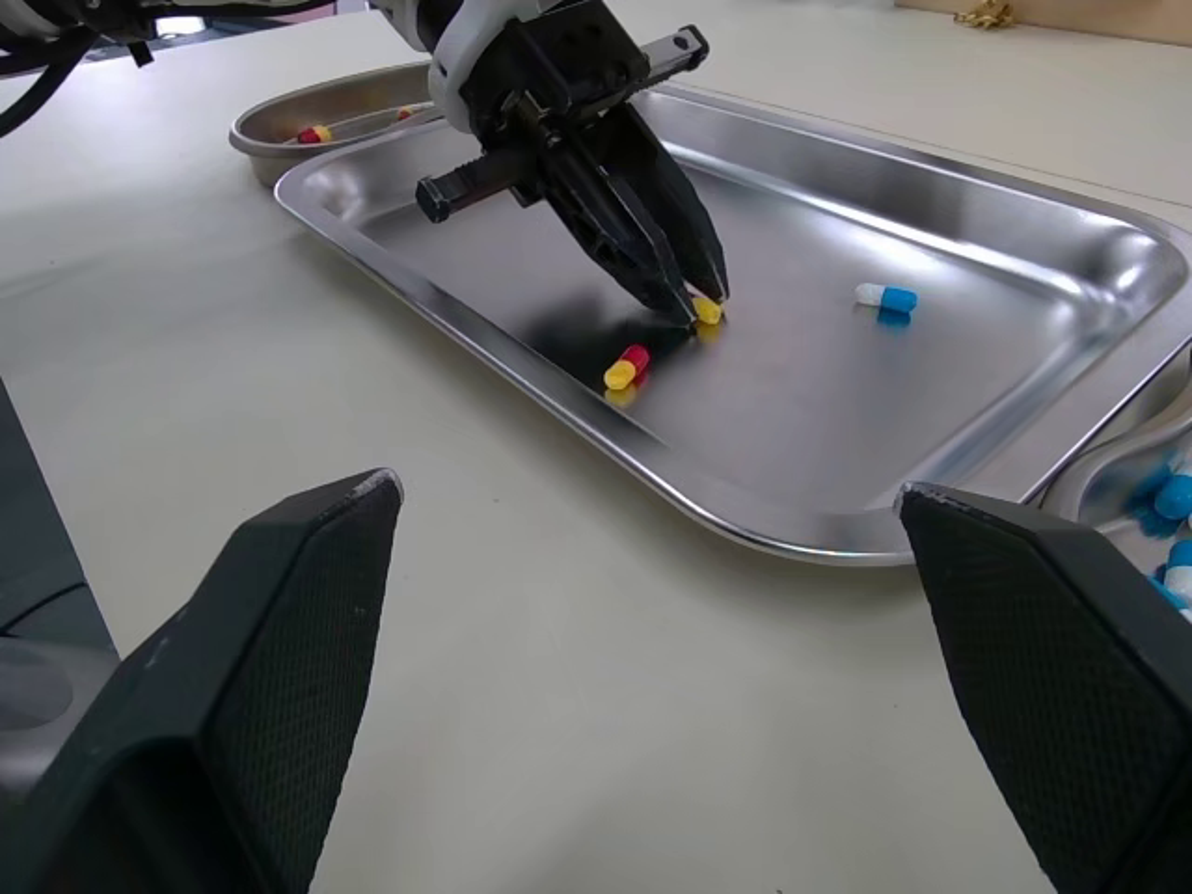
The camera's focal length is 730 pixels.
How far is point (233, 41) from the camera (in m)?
0.624
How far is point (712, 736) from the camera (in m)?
0.135
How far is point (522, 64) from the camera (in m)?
0.217
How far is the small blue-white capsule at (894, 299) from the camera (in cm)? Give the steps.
True size ≈ 2.0 cm
Edge pixels: (855, 294), (917, 303)
Apparent size = √((917 − 855)² + (303 − 294)²) = 63 px
Depth = focal length × true size ÷ apparent size = 730 × 2.0 ÷ 63 = 23.2 cm
